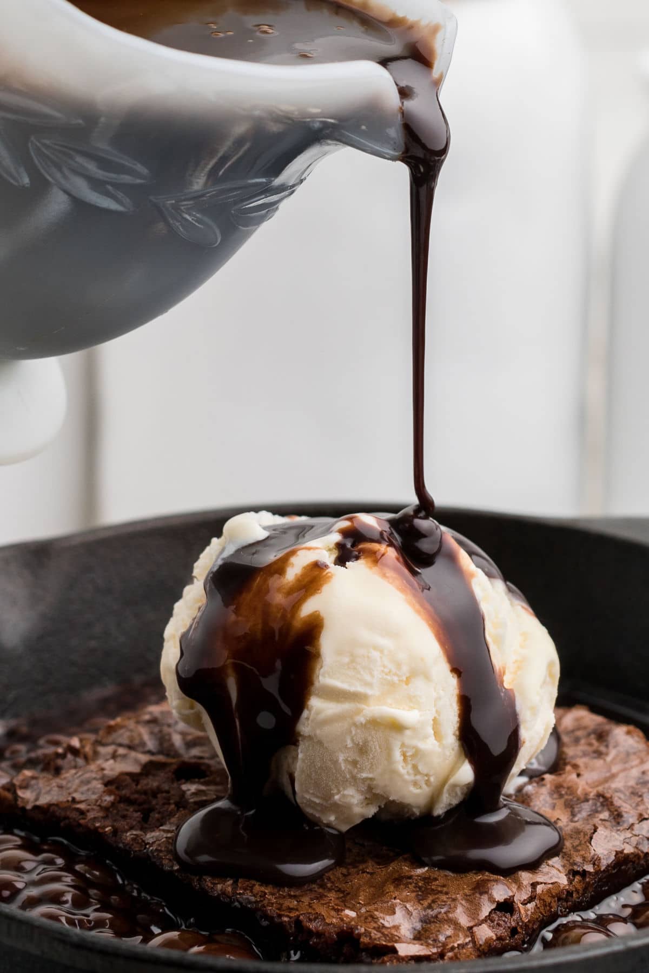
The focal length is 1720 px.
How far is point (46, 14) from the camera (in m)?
0.232
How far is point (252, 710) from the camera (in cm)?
27.3
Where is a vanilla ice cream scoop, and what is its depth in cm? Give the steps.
Position in the image: (360, 666)
Edge pixels: (170, 620), (553, 713)
Size in the image = √((553 - 170)² + (713 - 620)²) = 394 px
Actual size ≈ 6.3 cm
Depth = focal length × actual size / size in the image = 1720 × 6.3 / 394 = 27.5 cm
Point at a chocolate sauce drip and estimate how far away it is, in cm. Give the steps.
Position in the image: (422, 197)
Edge pixels: (415, 48), (422, 512)
Size in the image = √((422 - 415)² + (512 - 48)²) = 464 px
Actual size ≈ 7.0 cm
Depth = focal length × actual size / size in the image = 1720 × 7.0 / 464 = 25.9 cm
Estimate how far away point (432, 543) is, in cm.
28.6
